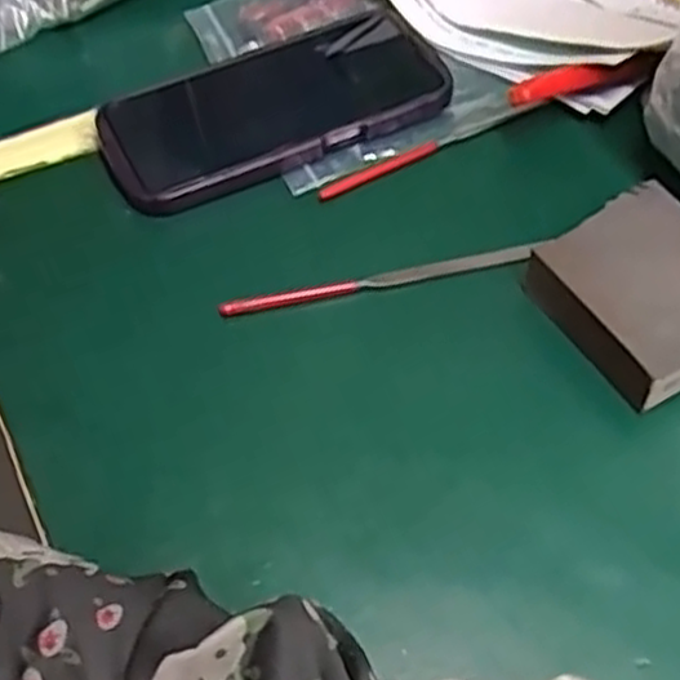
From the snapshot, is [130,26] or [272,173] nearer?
[272,173]

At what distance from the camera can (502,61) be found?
48.9 cm

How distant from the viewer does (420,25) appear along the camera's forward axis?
51.8cm

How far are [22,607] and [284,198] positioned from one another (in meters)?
0.255

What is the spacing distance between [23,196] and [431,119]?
20.3cm

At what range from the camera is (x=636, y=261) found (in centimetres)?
36.3

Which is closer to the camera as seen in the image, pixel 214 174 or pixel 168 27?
pixel 214 174

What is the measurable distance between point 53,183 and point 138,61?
0.143 m

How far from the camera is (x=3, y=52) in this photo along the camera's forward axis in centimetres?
51.5

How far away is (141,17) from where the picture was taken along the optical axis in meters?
0.559

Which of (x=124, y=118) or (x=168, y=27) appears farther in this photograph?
(x=168, y=27)

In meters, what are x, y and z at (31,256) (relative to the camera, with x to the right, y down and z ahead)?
(-0.140, -0.038, 0.420)

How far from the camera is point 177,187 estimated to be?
1.411 feet

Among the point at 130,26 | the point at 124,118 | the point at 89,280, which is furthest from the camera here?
the point at 130,26

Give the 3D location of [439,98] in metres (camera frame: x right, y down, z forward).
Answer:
(0.049, -0.120, 0.464)

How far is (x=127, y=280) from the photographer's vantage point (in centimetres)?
41.2

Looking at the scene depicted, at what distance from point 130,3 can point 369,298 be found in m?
0.275

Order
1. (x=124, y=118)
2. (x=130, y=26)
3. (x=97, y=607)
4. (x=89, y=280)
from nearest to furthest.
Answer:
(x=97, y=607) → (x=89, y=280) → (x=124, y=118) → (x=130, y=26)

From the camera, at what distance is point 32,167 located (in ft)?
1.498

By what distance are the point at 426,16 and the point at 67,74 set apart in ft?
0.686

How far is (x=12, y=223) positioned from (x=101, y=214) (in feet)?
0.139

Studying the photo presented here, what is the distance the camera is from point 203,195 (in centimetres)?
43.3

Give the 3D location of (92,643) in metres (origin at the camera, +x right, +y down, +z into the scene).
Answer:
(-0.060, 0.073, 0.222)
